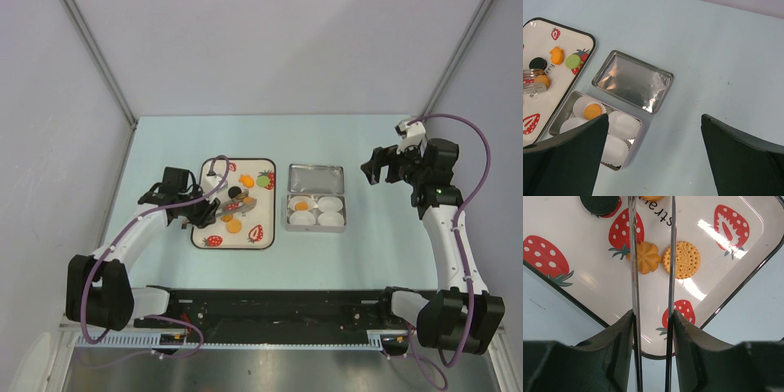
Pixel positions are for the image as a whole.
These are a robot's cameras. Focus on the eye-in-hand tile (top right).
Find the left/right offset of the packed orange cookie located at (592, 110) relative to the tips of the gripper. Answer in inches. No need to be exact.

left 6

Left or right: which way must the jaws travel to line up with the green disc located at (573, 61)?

left

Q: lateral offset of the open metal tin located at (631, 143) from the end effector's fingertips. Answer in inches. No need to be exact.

left 2

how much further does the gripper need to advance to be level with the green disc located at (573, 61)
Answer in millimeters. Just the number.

281

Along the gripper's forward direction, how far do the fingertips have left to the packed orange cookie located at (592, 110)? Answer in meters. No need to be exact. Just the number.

0.15

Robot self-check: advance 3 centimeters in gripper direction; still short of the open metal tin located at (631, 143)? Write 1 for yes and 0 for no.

1

